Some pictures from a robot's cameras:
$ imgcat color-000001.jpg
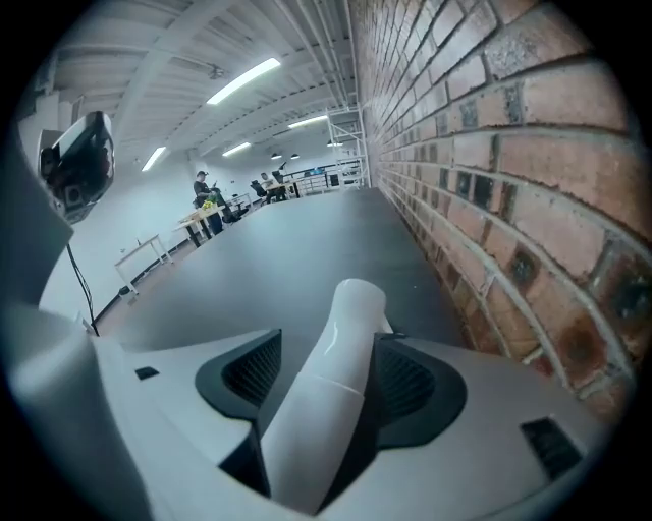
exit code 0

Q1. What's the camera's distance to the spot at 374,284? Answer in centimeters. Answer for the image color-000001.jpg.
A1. Roughly 22.0 cm from the viewpoint.

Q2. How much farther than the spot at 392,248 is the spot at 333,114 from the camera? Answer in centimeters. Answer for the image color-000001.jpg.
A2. Estimated 189.6 cm.

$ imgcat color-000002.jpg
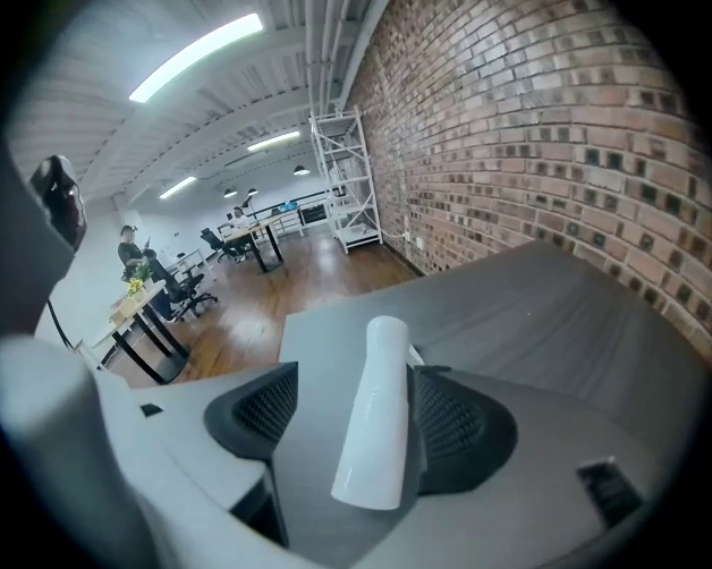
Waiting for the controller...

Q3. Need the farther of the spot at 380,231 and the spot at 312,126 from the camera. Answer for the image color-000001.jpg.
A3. The spot at 312,126 sits farther back.

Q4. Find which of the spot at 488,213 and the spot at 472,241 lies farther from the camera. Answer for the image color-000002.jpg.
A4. The spot at 472,241 is further away.

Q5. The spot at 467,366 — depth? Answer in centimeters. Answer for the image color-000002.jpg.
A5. About 18.6 cm.

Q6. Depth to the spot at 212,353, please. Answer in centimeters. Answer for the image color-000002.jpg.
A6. Its depth is about 134.1 cm.

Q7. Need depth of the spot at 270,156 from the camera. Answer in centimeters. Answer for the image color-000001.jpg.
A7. Close to 481.9 cm.

